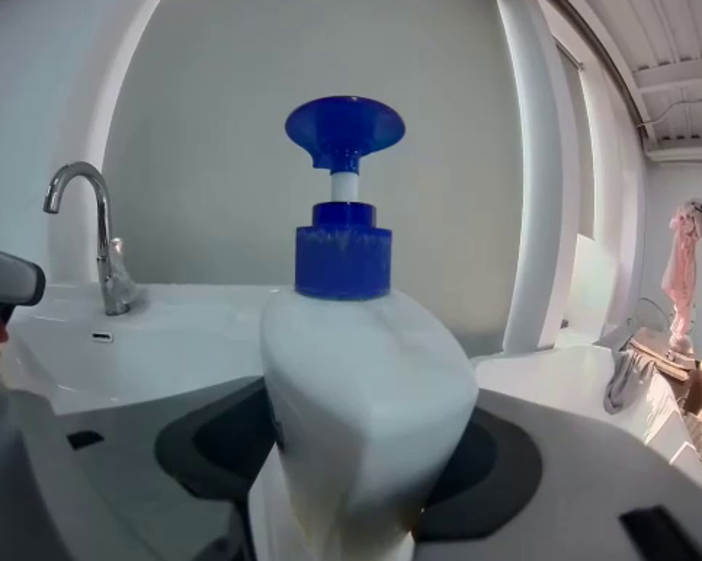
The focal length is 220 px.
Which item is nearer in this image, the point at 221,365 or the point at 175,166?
the point at 221,365

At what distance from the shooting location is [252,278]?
22.71 inches

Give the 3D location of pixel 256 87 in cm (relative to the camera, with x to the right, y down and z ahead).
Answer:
(-26.4, -52.9, 45.1)

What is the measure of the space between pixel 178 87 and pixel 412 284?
37.18 inches

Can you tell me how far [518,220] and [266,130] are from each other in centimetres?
104.1

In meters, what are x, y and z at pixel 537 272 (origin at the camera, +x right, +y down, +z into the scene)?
(0.814, -0.021, 0.796)

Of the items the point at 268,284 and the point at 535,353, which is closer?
the point at 268,284

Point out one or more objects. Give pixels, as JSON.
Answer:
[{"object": "bottle", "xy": [362, 382]}]

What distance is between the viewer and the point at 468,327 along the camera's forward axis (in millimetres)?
858

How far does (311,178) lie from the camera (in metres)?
0.559

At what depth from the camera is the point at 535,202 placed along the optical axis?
0.765 metres

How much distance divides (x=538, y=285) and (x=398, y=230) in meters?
0.706

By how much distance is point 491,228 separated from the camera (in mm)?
783

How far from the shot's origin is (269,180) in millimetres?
530

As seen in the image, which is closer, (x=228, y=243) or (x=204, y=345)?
(x=204, y=345)

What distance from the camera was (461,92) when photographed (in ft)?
2.024

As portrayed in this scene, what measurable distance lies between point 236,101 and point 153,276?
0.541 meters

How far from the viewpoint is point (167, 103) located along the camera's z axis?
388 millimetres
